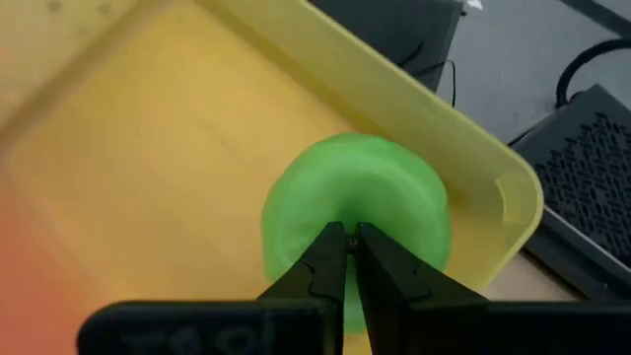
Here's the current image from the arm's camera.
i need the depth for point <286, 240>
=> From where the picture was taken, point <286, 240> is about 0.105 m away.
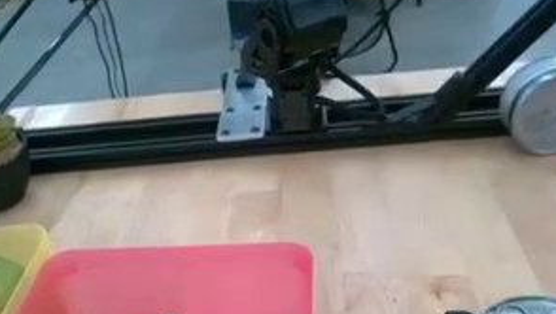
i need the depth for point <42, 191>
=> From where the picture was taken, point <42, 191> is about 0.619 m away.
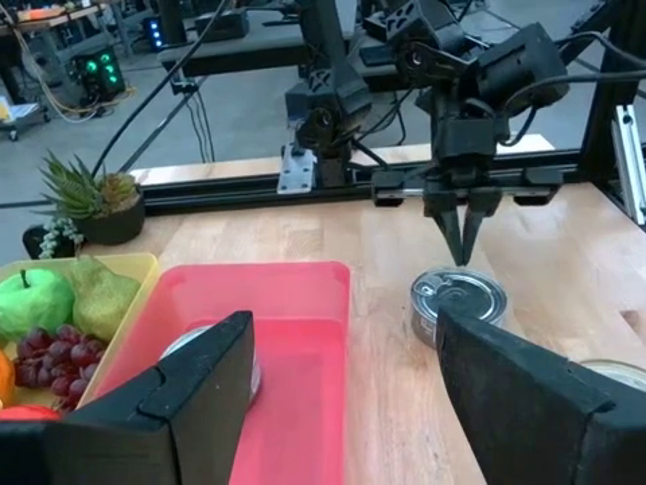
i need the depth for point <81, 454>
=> From where the picture was taken, point <81, 454> is about 0.038 m away.
